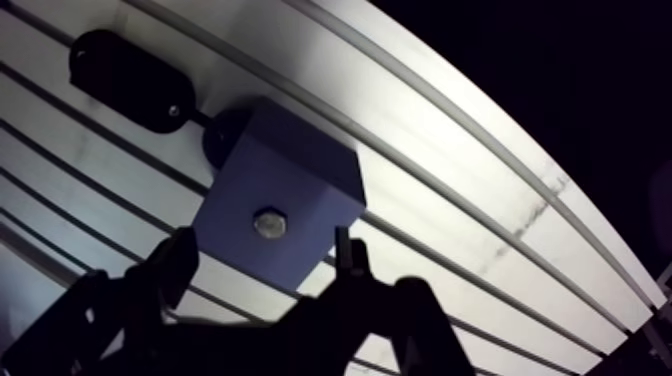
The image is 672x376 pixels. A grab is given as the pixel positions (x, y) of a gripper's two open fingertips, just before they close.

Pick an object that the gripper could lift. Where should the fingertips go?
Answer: [[114, 117], [151, 35]]

